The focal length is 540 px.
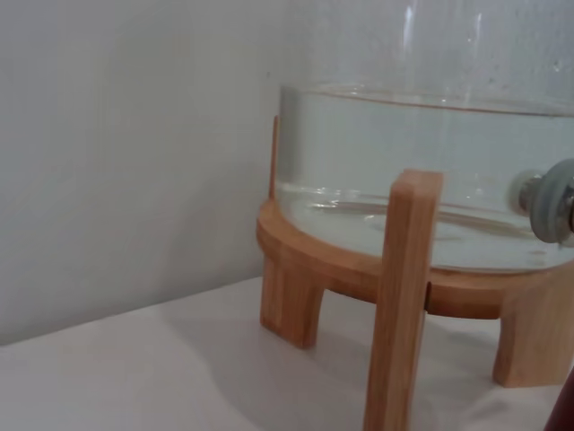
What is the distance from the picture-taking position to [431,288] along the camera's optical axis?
0.664 feet

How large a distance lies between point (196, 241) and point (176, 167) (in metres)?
0.062

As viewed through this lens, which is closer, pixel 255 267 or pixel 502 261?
pixel 502 261

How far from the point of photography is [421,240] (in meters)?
0.175

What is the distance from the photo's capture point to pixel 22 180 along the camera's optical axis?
318mm

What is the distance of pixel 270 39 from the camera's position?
396mm

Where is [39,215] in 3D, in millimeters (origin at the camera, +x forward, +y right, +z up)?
(332, -145, 1)

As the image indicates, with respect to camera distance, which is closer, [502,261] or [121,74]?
[502,261]

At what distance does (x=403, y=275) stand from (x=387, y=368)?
0.112 ft

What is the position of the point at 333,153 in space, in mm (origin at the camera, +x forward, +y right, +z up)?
(237, 23, 28)

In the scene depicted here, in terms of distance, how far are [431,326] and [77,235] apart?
0.249 metres

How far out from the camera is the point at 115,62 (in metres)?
0.328

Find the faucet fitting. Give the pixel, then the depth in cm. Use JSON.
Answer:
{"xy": [549, 200], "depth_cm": 20.5}

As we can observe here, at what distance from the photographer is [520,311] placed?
0.986 feet

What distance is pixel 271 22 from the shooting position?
39.1 centimetres

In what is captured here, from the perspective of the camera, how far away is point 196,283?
0.425 m

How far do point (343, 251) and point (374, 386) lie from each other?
5.6 centimetres
